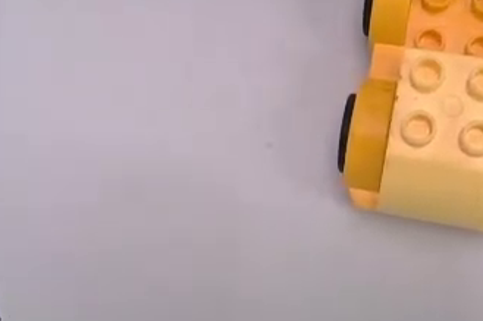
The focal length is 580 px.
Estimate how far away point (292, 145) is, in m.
0.20
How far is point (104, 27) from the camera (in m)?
0.23
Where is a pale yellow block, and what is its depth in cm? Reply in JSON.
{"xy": [454, 97], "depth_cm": 15.9}
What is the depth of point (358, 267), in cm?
19.3
